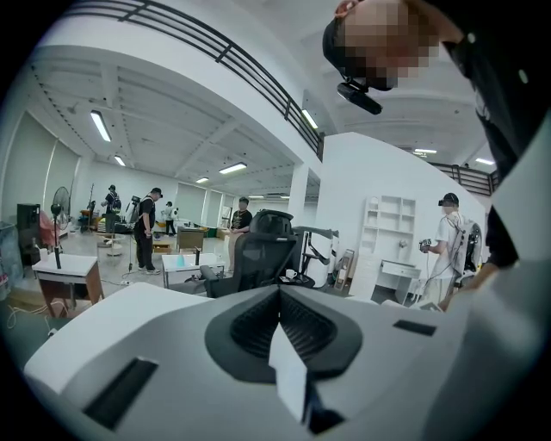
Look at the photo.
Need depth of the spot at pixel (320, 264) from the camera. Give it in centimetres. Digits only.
170
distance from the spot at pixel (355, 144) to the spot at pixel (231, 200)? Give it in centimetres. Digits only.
473
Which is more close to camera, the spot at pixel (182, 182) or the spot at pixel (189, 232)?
spot at pixel (189, 232)
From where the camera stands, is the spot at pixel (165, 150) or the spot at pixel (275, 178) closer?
spot at pixel (165, 150)
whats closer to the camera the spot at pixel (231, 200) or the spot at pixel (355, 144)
spot at pixel (355, 144)
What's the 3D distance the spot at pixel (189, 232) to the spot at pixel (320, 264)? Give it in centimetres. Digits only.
367
